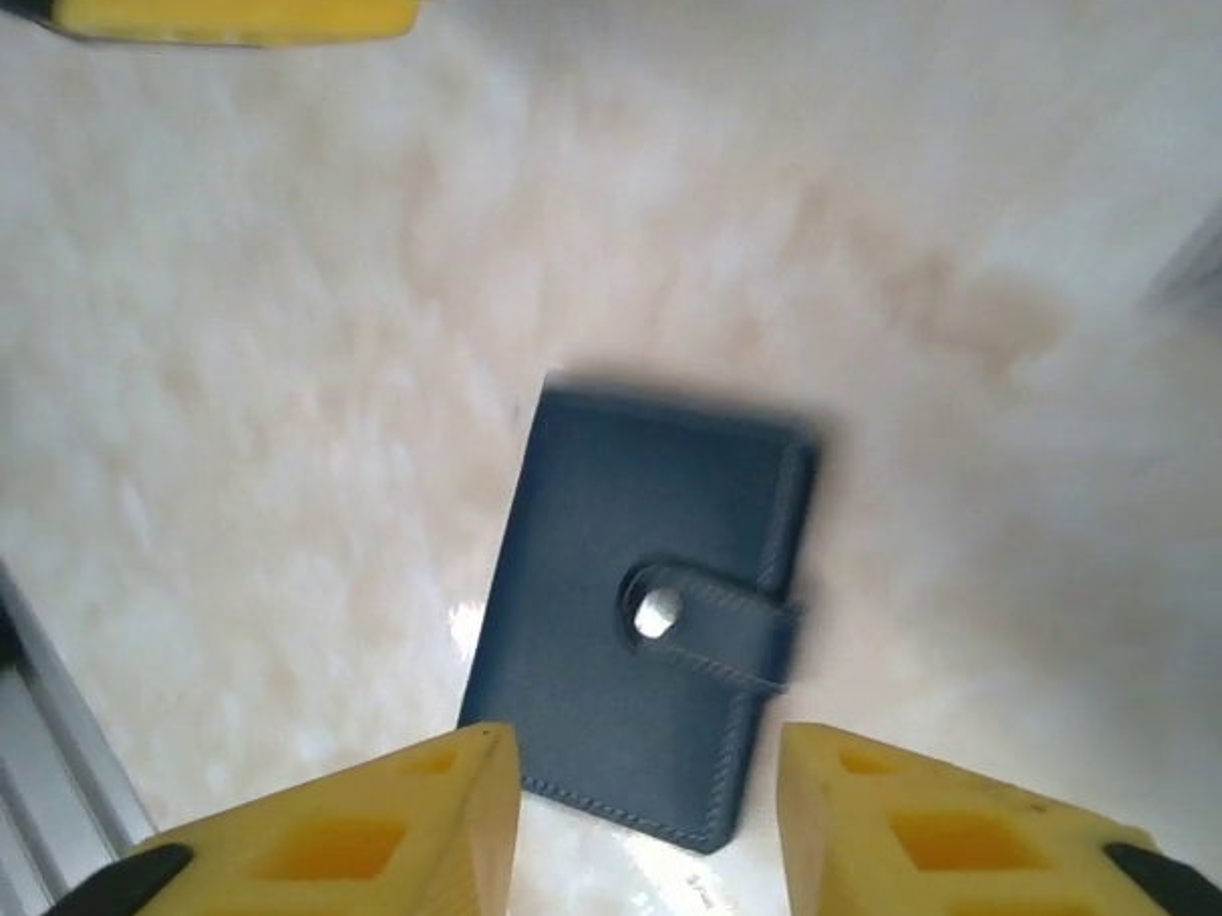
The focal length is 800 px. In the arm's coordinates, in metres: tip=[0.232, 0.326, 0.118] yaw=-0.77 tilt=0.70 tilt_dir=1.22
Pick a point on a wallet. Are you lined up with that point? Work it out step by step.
Wallet: pixel (637, 637)
Where the gripper would land if lowered vertically: (782, 687)
Gap right in the picture ~ -0.036 m
Gap up in the picture ~ 0.011 m
Picture right, in the arm's axes = (cos(yaw), sin(yaw)) = (cos(-0.77), sin(-0.77)) = (0.718, -0.696)
Picture up, in the arm's axes = (-sin(yaw), cos(yaw)) = (0.696, 0.718)
Move = gap right * picture right + gap up * picture up = -0.036 * (0.718, -0.696) + 0.011 * (0.696, 0.718) = (-0.018, 0.033) m
Goal = tip + move = (0.232, 0.326) + (-0.018, 0.033) = (0.214, 0.359) m
Distance to move = sqrt((-0.018)**2 + 0.033**2) = 0.038 m
Lined up (within 0.02 m)? 0.038 >= 0.02, so no
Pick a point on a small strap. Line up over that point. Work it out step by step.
Small strap: pixel (731, 635)
Where the gripper would land if lowered vertically: (782, 687)
Gap right in the picture ~ -0.011 m
Gap up in the picture ~ 0.011 m
Picture right, in the arm's axes = (cos(yaw), sin(yaw)) = (cos(-0.77), sin(-0.77)) = (0.718, -0.696)
Picture up, in the arm's axes = (-sin(yaw), cos(yaw)) = (0.696, 0.718)
Move = gap right * picture right + gap up * picture up = -0.011 * (0.718, -0.696) + 0.011 * (0.696, 0.718) = (0.000, 0.016) m
Goal = tip + move = (0.232, 0.326) + (0.000, 0.016) = (0.232, 0.342) m
Distance to move = sqrt(0.000**2 + 0.016**2) = 0.016 m
Lined up already (within 0.02 m)? 0.016 < 0.02, so yes
